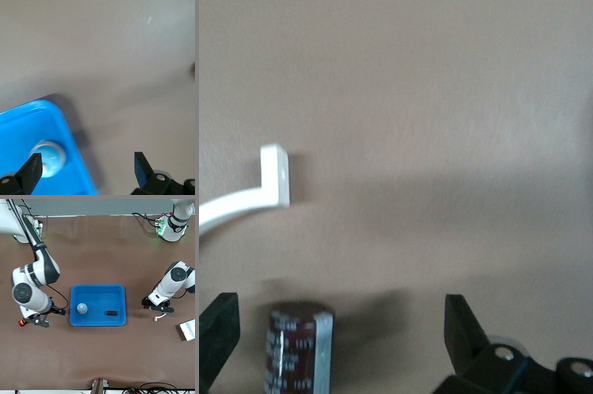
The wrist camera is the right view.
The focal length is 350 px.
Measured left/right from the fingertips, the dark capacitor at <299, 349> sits 0.6 in to the left.
